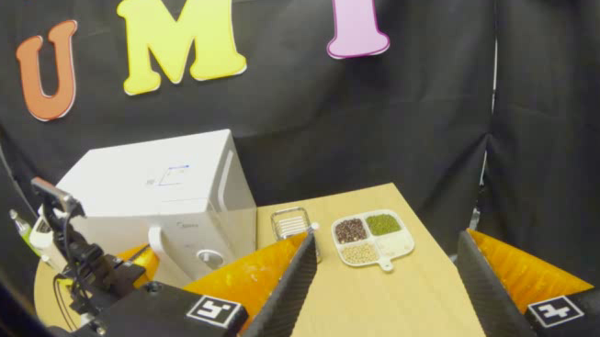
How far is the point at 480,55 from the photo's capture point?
71.6 cm

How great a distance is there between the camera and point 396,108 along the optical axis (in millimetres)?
807

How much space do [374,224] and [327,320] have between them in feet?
0.884

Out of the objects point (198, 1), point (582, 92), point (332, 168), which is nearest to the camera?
point (582, 92)

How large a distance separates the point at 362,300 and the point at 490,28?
36.16 inches

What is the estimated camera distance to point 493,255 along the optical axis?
10.2cm

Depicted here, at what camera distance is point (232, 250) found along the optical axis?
0.481 metres

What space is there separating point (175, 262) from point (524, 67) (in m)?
0.985

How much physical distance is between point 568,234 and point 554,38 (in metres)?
0.643

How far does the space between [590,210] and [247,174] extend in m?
0.974

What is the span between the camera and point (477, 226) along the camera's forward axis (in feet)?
3.714

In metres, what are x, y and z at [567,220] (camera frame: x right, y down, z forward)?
(0.729, 0.217, 0.563)

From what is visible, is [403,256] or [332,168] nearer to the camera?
[403,256]

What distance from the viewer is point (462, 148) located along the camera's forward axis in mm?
894

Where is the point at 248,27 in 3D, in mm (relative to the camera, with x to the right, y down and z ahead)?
(-154, -397, 665)

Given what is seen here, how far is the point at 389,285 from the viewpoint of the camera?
490 mm

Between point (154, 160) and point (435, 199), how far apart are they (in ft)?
3.069

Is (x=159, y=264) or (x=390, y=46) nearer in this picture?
(x=159, y=264)

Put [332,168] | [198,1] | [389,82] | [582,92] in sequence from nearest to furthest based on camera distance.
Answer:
1. [582,92]
2. [198,1]
3. [389,82]
4. [332,168]

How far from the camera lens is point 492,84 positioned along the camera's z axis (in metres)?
0.766

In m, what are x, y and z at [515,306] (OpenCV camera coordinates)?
(0.063, 0.056, 0.066)

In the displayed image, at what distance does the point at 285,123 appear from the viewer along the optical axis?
79.9 cm

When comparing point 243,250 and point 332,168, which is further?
point 332,168
